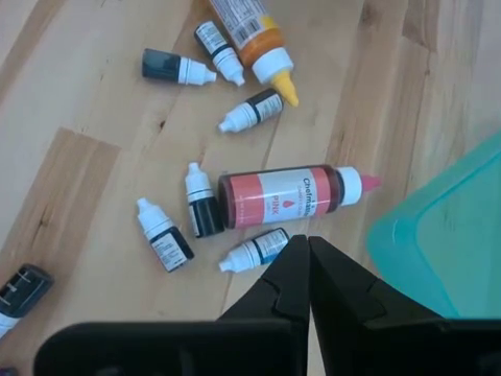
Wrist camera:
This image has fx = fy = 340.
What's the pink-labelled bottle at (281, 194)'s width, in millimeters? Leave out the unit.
34
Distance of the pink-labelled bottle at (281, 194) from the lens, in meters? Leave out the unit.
0.214
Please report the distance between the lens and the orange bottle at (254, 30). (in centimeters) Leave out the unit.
23.0
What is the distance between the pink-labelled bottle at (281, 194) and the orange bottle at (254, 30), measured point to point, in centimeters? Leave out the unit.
11.4
